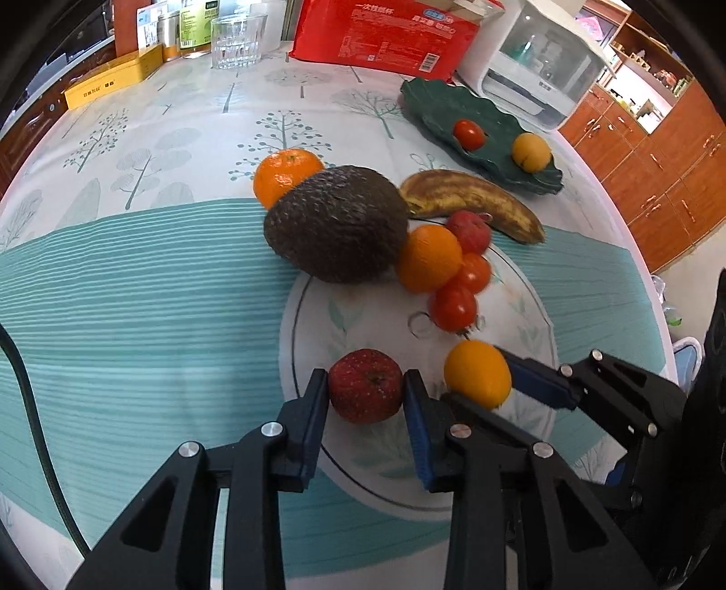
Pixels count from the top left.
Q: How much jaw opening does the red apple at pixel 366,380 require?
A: The red apple at pixel 366,380: about 1.2 inches.
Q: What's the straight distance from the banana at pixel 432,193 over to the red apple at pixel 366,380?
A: 5.3 inches
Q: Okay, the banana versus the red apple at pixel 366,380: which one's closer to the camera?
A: the red apple
